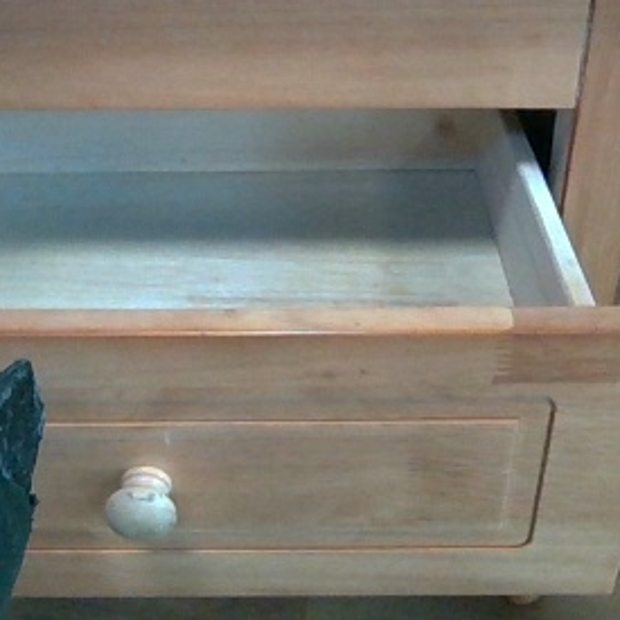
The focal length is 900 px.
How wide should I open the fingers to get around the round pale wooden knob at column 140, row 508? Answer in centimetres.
roughly 2.3 centimetres
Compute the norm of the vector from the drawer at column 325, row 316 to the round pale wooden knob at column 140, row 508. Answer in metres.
roughly 0.095 metres
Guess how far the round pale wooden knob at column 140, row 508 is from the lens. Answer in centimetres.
roughly 31.3 centimetres
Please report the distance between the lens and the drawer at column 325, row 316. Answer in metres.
roughly 0.300 metres
